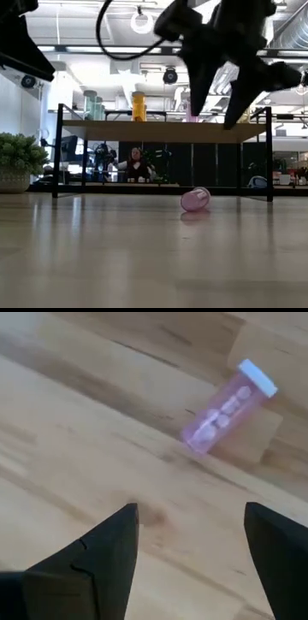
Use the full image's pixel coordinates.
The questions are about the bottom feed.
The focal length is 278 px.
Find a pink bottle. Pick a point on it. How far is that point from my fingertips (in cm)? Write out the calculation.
Where the fingertips would meet: pixel (196, 513), depth ≈ 10.9 cm
Pink bottle: pixel (227, 407), depth ≈ 18.9 cm
Forward = object depth - fingertip depth = 18.9 - 10.9 = 8.0 cm
Right of the fingertips ≈ 2.9 cm
Down from the fingertips ≈ -5.8 cm
Straight-line distance = √(forward² + right² + down²) = √(8.0² + 2.9² + (-5.8)²) = 10.3 cm
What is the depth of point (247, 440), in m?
0.191
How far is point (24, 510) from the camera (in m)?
0.248
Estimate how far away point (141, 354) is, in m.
0.194
